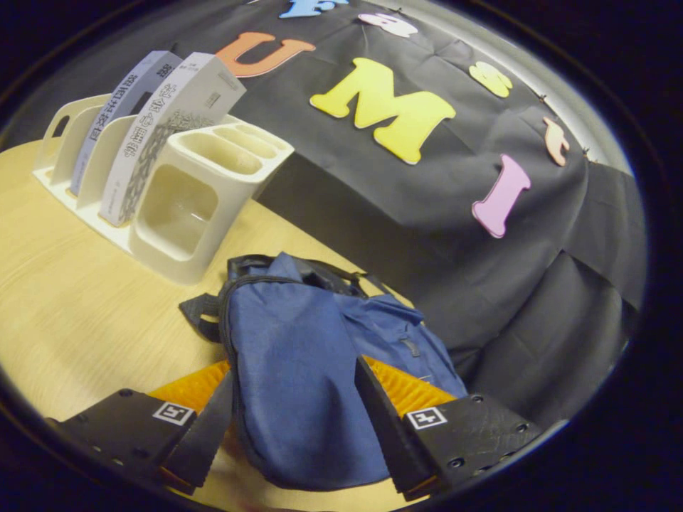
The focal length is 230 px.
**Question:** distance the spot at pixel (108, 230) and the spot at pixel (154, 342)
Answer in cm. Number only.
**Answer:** 17.5

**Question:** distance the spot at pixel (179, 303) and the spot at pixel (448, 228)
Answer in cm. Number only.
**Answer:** 69.1

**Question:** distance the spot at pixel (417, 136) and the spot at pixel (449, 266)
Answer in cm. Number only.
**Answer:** 45.8

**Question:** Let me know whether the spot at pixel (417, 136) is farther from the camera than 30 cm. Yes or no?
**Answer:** yes

